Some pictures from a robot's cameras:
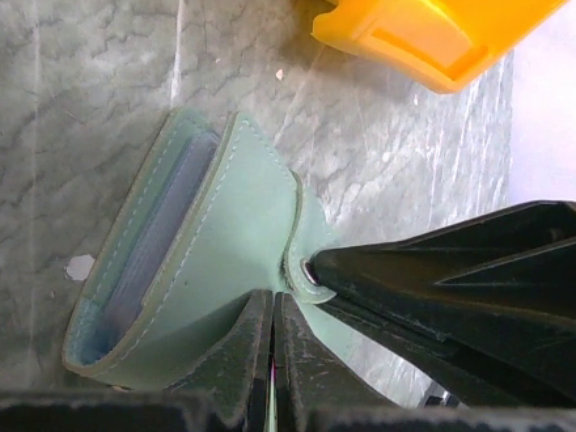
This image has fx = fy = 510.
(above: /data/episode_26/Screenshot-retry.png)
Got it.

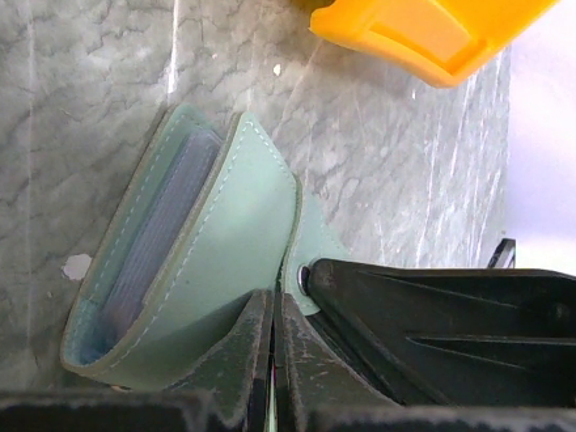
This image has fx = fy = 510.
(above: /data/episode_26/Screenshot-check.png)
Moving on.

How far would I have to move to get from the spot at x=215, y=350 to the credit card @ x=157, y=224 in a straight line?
~5.0 centimeters.
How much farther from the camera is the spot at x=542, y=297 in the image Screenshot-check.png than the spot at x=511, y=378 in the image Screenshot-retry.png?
2.3 centimeters.
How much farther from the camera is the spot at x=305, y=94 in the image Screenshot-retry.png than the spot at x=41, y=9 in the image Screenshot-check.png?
8.9 centimeters.
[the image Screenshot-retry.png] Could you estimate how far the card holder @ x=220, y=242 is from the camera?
~12.9 centimeters.
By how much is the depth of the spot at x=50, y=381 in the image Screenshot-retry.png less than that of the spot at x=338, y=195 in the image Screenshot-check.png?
11.0 centimeters.
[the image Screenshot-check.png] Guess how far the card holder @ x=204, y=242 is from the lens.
~12.4 centimeters.
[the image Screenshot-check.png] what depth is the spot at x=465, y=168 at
~40.1 centimeters.
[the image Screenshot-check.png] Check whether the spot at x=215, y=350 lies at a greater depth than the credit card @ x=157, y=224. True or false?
False.
